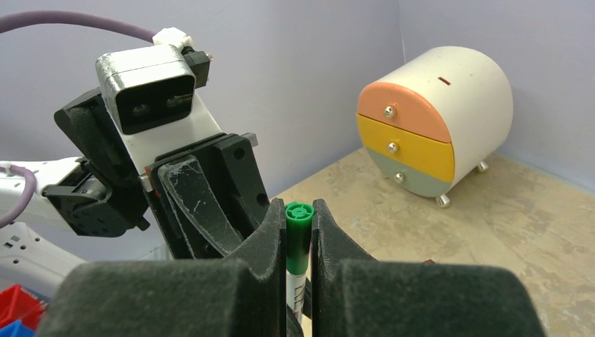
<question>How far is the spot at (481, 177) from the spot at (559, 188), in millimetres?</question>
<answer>125</answer>
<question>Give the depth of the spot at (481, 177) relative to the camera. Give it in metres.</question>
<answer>0.617</answer>
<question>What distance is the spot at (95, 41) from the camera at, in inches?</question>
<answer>21.2</answer>
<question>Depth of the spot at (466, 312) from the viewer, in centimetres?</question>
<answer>3.1</answer>
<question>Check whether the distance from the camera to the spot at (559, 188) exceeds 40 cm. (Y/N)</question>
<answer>Y</answer>
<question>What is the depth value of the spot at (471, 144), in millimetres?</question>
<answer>493</answer>
